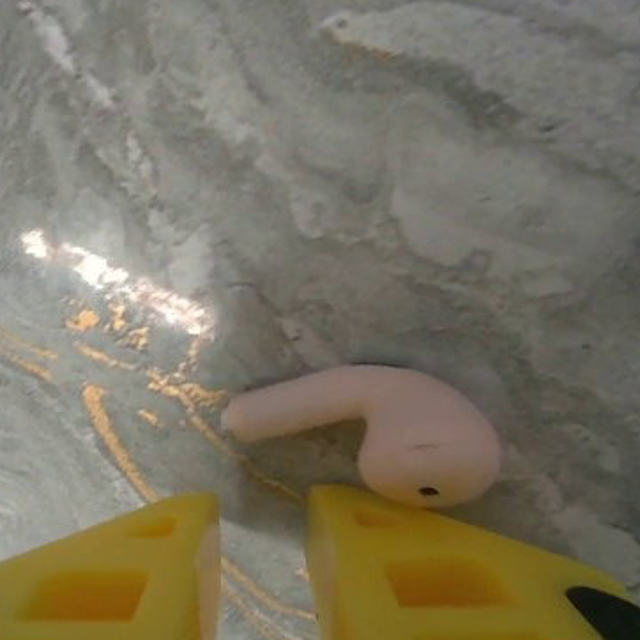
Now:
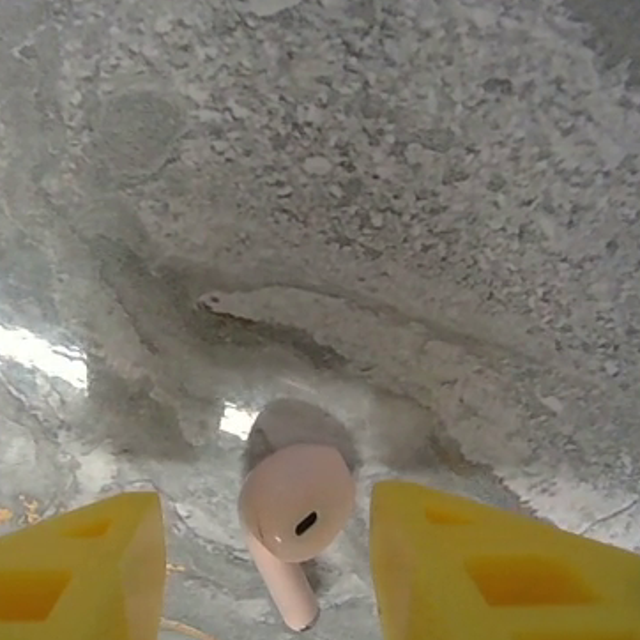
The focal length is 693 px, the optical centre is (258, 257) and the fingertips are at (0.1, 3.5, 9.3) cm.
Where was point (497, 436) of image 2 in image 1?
out of view
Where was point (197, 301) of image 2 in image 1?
[319, 27]
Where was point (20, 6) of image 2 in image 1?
out of view
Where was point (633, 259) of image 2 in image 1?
out of view
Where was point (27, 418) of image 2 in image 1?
[116, 192]
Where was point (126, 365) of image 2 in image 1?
[229, 121]
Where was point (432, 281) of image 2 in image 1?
out of view
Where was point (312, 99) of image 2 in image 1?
out of view
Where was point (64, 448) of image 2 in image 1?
[155, 234]
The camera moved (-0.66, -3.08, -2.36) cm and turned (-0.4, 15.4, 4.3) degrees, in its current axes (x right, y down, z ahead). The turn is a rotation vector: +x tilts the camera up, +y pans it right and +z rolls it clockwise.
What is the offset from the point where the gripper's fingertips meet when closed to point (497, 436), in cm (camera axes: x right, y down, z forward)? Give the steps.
Same point in image 1: out of view, so can't triangulate
Estimated depth ≈ 10.0 cm
Right of the camera = (x - centre x) * depth / focal length = (497 - 258) * 10.0 / 693 = 3.4 cm
Down from the camera = (y - centre y) * depth / focal length = (436 - 257) * 10.0 / 693 = 2.6 cm
Offset = (right, down, depth) - fingertips = (3.4, 2.6, 10.0) - (0.1, 3.5, 9.3) = (3.3, -0.9, 0.7) cm
Between the fingers? maybe
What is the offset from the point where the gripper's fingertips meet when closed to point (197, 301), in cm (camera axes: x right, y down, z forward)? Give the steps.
Same point in image 1: (319, 27)
Lens distortion: small
Without the rotation = (319, 27) rotated by (0.4, -15.4, -4.3) degrees = (113, 21)
Parallax in y = 21 - 301 = -280 px
Pixels from centre = 21 - 257 = -236 px
Depth = (focal length * move down - pixels from centre * move ahead) / parallax = (693 * (-3.08) - (-236) * (-2.36)) / (-280) = (-2134.44 - 556.96) / (-280) = -2691.4 / (-280) = 9.6 cm
Right of the camera = (x - centre x) * depth / focal length = (197 - 258) * 9.6 / 693 = -0.8 cm
Down from the camera = (y - centre y) * depth / focal length = (301 - 257) * 9.6 / 693 = 0.6 cm
Offset = (right, down, depth) - fingertips = (-0.8, 0.6, 9.6) - (0.1, 3.5, 9.3) = (-0.9, -2.9, 0.3) cm
Between the fingers? no
